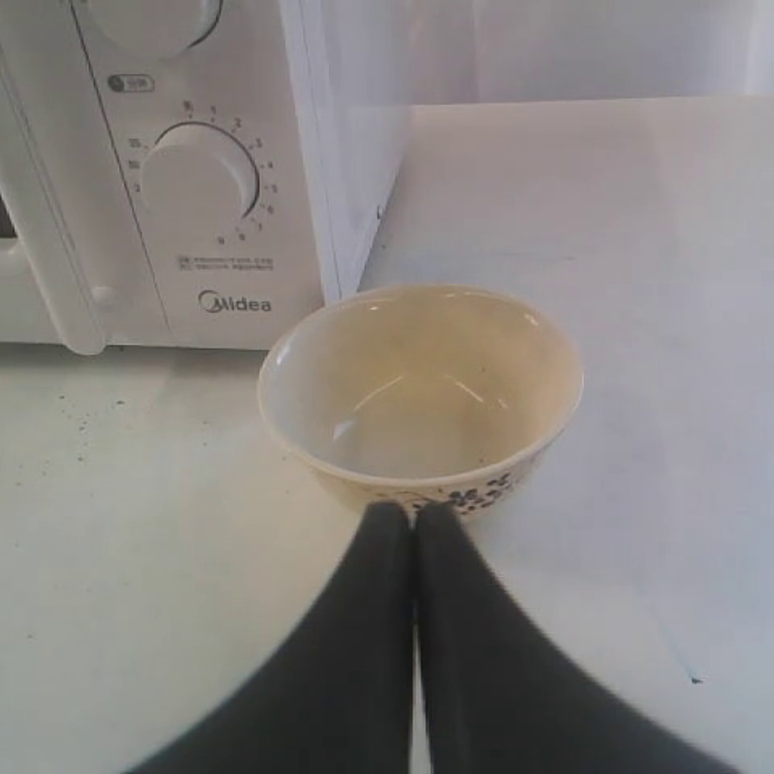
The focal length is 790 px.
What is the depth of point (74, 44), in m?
0.31
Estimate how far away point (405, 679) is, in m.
0.07
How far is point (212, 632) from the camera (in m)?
0.29
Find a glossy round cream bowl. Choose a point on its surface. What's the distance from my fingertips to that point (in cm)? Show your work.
Where the fingertips would meet: pixel (408, 577), depth ≈ 12.0 cm
Glossy round cream bowl: pixel (420, 392), depth ≈ 37.5 cm
Forward = object depth − fingertip depth = 37.5 − 12.0 = 25.5 cm
Right of the fingertips ≈ 0.9 cm
Down from the fingertips ≈ -1.5 cm
Distance = √(forward² + right² + down²) = √(25.5² + 0.9² + (-1.5)²) = 25.6 cm
